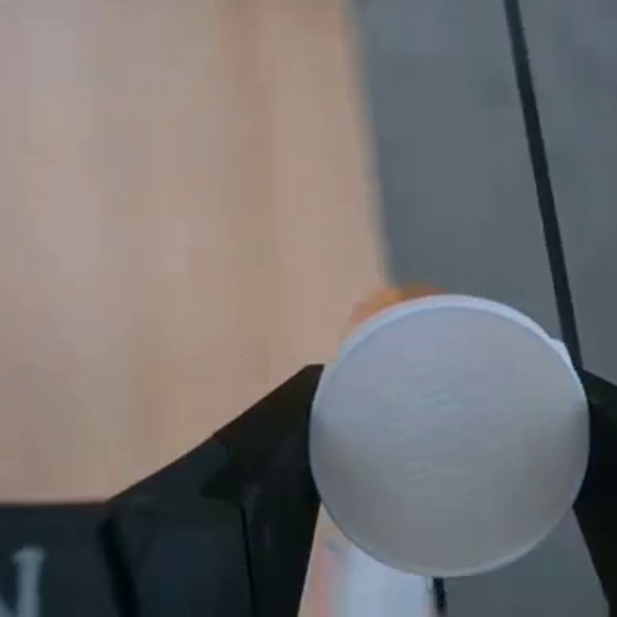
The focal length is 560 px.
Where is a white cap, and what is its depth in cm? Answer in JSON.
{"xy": [449, 417], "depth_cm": 8.6}
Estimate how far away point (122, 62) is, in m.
0.24
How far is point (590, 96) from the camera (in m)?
2.19
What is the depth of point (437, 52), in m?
1.84
